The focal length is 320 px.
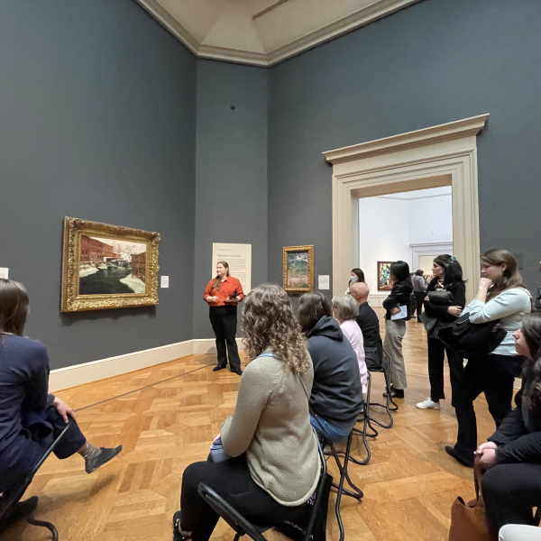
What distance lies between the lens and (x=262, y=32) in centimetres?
654

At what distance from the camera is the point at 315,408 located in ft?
6.31

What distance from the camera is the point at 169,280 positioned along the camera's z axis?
5.78 m

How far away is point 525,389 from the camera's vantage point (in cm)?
151

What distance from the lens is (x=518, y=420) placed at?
155 centimetres

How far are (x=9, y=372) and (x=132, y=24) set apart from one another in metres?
5.88

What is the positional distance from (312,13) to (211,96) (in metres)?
2.45

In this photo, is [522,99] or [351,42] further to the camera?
[351,42]

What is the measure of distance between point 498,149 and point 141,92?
5.59m

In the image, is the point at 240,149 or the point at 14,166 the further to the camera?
the point at 240,149

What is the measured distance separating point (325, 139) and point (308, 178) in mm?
771

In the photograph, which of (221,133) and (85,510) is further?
(221,133)

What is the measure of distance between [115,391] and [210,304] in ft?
5.89

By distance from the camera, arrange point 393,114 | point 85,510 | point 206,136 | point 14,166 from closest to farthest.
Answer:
point 85,510 < point 14,166 < point 393,114 < point 206,136

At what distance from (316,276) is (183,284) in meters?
2.56

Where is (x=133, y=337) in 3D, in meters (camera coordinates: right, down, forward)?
(-2.18, 1.07, 5.06)

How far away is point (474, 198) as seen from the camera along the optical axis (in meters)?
4.66

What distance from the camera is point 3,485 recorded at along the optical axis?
1417 mm

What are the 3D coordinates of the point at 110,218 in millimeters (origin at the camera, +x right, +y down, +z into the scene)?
(-2403, -778, 4754)

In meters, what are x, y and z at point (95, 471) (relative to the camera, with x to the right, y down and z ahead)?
(-1.28, 1.46, 2.31)

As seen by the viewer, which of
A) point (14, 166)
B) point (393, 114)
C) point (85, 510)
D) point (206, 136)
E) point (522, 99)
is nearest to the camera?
point (85, 510)

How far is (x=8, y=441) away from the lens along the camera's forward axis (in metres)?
1.42

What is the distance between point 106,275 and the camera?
15.3 feet
